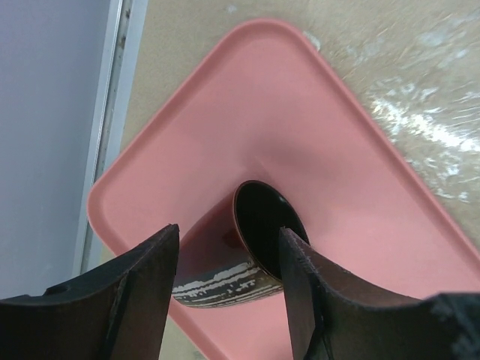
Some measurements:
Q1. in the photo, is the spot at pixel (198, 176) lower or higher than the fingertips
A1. higher

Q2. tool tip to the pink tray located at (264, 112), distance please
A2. about 3.2 in

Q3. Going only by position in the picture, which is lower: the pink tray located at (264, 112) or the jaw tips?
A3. the jaw tips

